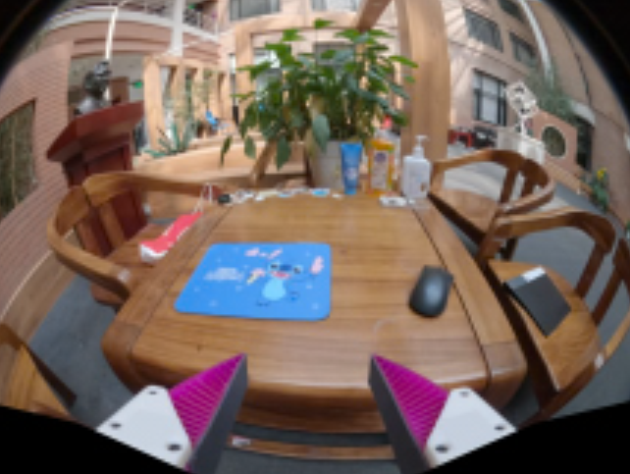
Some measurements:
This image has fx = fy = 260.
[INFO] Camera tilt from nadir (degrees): 60
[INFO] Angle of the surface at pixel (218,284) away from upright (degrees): 90
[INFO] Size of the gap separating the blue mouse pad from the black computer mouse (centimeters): 12.8
